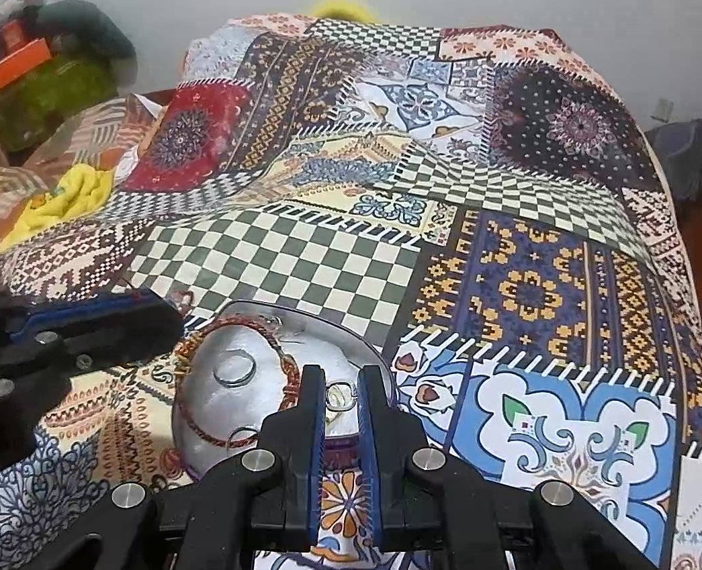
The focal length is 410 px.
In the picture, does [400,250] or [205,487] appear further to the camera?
[400,250]

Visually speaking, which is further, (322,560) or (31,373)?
(322,560)

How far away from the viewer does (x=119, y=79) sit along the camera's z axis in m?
1.487

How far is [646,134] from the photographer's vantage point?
1.086 m

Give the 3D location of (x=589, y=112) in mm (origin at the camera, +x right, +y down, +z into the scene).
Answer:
(344, -244, 486)

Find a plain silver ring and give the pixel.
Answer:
(236, 368)

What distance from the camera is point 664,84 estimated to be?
3.489 ft

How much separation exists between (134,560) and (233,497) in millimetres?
23

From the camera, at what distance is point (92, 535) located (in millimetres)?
51

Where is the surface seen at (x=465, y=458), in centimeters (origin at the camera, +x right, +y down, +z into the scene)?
(5.5, 8.2, 18.1)

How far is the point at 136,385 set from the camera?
0.678ft

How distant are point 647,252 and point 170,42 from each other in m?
1.709

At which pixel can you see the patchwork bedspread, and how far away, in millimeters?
(280, 264), 268 millimeters

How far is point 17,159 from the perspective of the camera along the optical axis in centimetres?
130.8

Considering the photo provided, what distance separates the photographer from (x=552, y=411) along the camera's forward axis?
0.625ft

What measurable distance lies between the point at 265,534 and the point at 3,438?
61mm

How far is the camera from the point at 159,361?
217 mm

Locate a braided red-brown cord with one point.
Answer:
(290,374)

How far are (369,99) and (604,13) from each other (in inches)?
44.45

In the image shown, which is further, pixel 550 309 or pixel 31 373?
pixel 550 309
